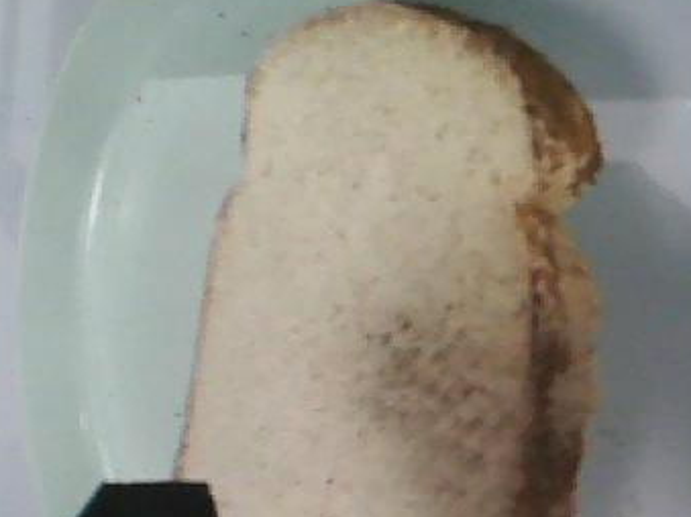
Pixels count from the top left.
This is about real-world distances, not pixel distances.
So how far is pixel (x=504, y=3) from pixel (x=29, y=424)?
192 millimetres
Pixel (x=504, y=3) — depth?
198 millimetres
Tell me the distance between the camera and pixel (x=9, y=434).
372 millimetres
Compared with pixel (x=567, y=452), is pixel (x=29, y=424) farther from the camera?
yes
